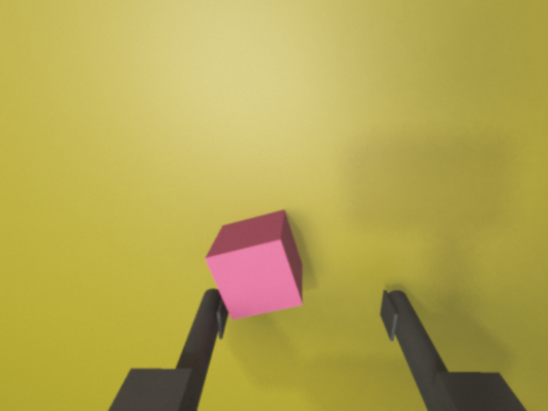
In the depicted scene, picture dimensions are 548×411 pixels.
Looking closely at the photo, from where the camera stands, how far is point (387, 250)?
16.8 cm

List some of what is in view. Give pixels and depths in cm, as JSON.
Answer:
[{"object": "block", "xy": [256, 265], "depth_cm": 13.9}]

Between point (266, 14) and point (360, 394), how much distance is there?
217 mm

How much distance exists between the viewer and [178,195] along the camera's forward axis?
0.167 m

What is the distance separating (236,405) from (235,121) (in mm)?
184

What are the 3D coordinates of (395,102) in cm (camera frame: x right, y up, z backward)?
(5.2, 4.4, -14.3)

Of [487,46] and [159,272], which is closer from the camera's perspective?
[487,46]

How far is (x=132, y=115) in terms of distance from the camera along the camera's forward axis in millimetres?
154

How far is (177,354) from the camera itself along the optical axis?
0.206 m

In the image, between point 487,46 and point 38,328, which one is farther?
point 38,328

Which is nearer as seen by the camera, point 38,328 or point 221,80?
point 221,80

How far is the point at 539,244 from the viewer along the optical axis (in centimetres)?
16.1

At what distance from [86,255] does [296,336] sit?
0.126 m

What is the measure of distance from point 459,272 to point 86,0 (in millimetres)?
211

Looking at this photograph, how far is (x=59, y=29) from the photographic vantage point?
144 millimetres

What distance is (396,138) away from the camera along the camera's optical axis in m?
0.148

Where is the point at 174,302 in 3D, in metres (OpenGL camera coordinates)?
(-0.057, -0.056, -0.191)

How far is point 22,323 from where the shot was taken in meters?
0.206
